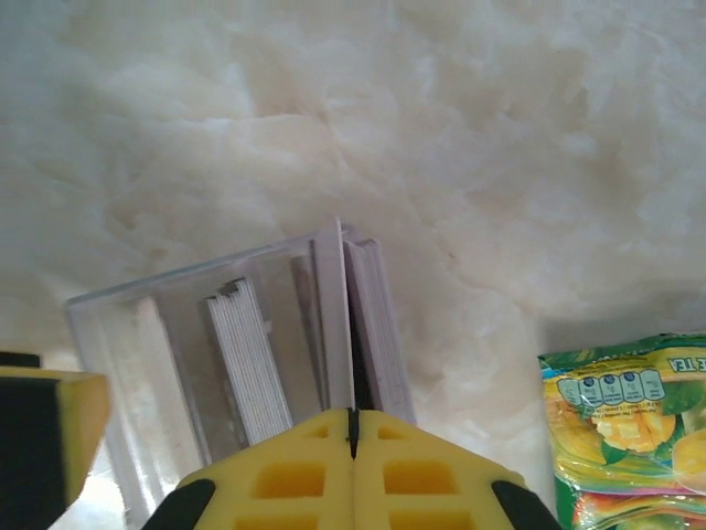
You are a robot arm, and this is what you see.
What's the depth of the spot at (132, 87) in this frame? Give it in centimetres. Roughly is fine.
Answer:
19 centimetres
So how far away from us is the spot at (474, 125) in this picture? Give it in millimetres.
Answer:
201 millimetres
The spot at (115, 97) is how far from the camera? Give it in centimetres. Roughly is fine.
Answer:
19 centimetres
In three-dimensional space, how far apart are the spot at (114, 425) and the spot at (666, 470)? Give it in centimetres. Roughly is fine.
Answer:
24 centimetres
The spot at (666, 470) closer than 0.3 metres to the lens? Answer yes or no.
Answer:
yes
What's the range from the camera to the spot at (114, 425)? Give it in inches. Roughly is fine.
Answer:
7 inches
